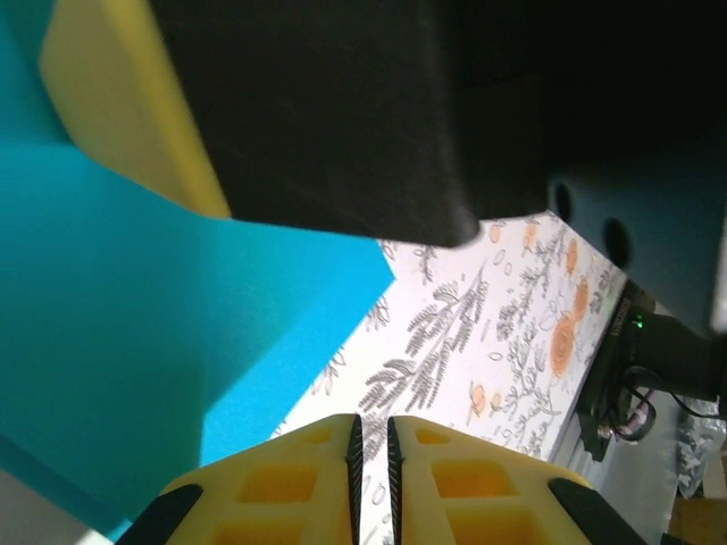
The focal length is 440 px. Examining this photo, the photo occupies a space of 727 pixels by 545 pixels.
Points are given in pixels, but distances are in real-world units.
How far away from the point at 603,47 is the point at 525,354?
0.690 ft

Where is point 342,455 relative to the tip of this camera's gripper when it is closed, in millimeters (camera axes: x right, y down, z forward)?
(-6, -5, -23)

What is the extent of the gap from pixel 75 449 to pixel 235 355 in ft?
0.118

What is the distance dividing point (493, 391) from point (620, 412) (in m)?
0.192

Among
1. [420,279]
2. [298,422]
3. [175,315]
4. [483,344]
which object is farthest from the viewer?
[483,344]

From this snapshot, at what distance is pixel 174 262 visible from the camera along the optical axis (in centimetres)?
9.4

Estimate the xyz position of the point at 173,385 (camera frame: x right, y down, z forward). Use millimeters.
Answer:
(-42, 24, 96)

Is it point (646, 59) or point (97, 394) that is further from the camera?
point (97, 394)

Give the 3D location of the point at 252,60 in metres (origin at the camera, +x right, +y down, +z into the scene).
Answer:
(-0.013, -0.024, 0.050)

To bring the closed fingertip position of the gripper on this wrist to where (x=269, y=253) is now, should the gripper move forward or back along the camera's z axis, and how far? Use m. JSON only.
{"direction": "forward", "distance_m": 0.018}

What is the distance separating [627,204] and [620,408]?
1.153 ft

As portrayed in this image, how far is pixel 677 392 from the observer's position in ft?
1.103

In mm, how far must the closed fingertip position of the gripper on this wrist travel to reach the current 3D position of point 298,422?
37

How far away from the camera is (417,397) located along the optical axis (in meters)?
0.165

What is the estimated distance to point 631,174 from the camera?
0.158 feet

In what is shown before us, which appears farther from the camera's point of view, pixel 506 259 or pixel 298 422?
pixel 506 259

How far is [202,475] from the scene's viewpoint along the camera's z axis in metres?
0.066

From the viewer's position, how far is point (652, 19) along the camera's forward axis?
1.53 inches

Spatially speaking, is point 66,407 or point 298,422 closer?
point 66,407

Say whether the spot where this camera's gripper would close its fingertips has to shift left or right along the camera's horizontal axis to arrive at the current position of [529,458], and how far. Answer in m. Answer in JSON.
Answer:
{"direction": "right", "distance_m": 0.024}

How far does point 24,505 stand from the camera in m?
0.078

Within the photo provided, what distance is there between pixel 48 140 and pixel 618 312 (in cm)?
39.6

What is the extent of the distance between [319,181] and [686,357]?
368mm

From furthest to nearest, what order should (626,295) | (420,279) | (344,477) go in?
(626,295) → (420,279) → (344,477)

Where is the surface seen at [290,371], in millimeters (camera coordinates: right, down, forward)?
(-21, 27, 120)

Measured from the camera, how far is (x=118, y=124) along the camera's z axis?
6.1cm

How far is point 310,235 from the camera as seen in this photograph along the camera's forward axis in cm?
12.1
